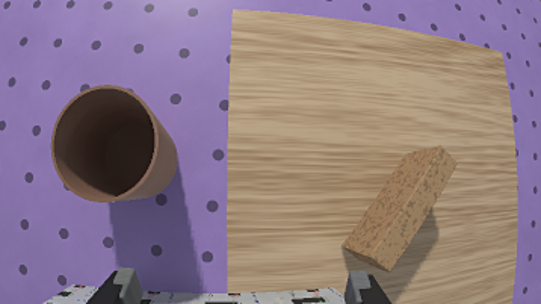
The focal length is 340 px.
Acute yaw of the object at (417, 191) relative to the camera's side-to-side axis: 51°
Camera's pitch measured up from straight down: 11°
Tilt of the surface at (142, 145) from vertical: 90°
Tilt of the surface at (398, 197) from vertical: 0°
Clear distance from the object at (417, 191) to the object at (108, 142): 12.9 cm
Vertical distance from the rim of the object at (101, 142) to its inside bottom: 7.9 cm
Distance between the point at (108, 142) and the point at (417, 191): 20.9 cm
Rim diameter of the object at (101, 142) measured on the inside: 5.2 cm
